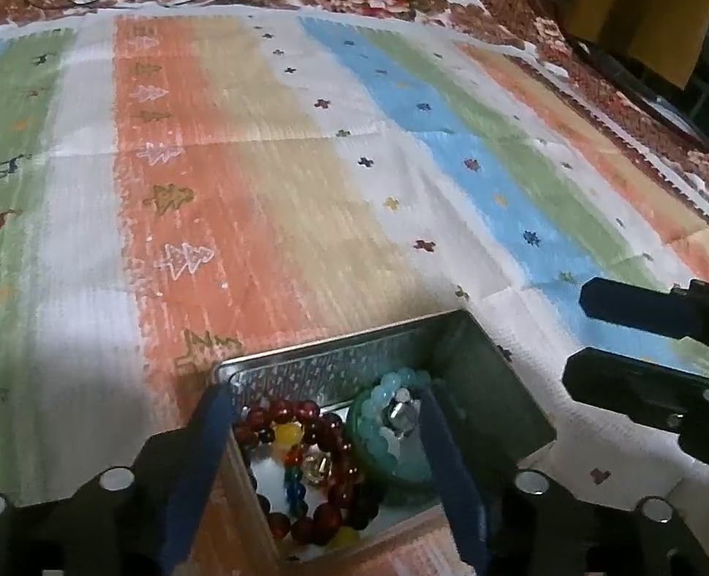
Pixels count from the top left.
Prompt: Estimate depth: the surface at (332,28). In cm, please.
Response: 70.1

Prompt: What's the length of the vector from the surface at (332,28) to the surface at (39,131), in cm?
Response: 54.1

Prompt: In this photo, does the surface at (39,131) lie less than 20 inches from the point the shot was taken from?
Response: Yes

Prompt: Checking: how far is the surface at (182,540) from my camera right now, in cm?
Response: 6.7

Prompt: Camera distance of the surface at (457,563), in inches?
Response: 7.9

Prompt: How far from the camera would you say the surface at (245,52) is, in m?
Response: 0.553

